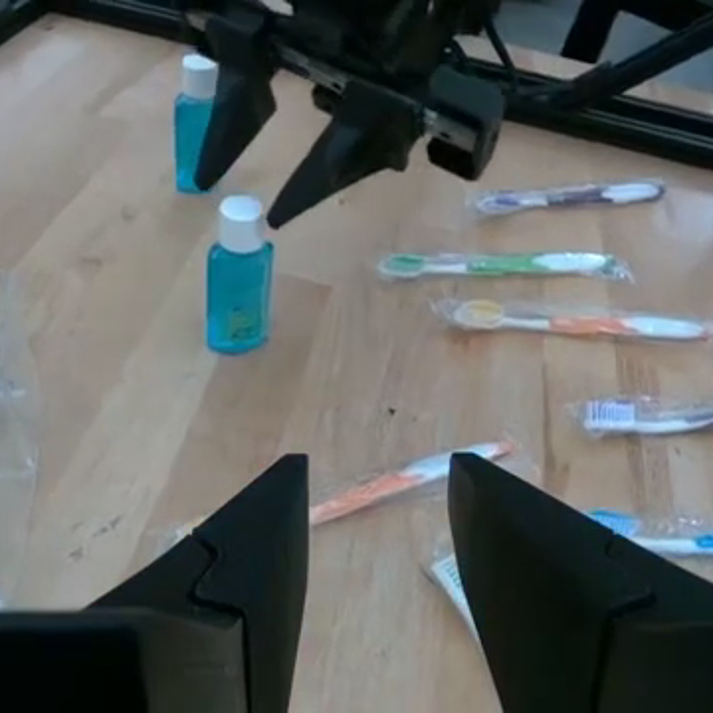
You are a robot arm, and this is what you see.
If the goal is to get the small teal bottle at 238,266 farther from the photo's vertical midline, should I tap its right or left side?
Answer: right
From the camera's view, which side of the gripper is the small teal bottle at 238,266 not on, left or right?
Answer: right
